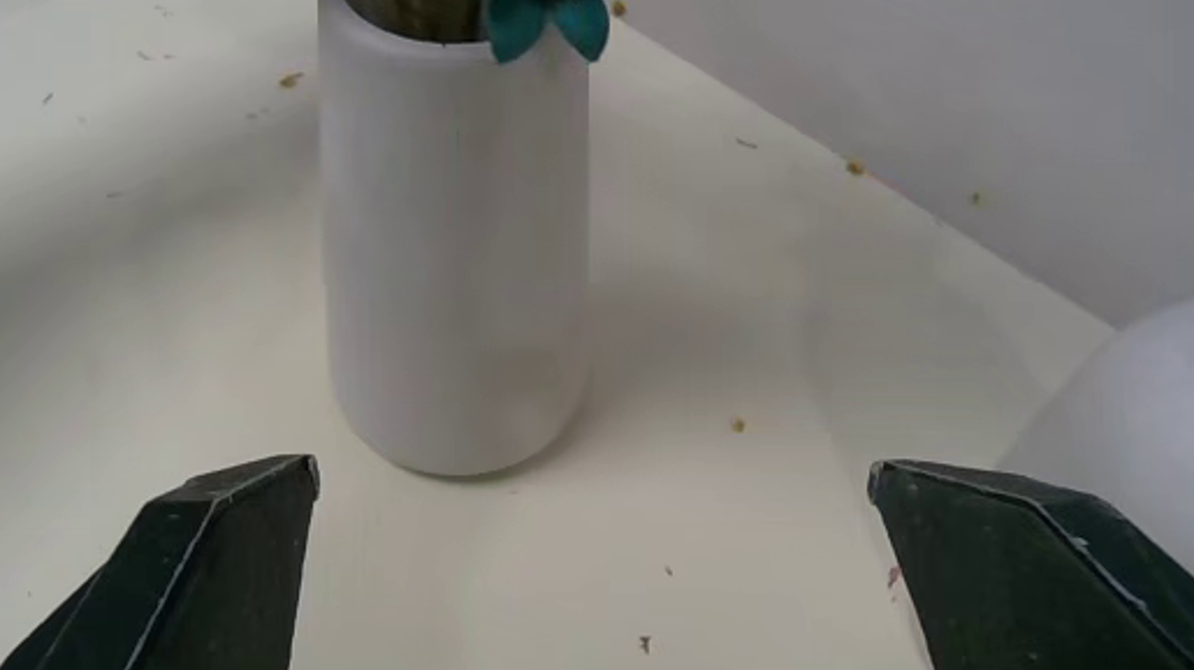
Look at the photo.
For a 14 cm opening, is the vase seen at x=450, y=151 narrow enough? yes
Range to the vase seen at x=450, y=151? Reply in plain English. 19.0 cm, roughly.
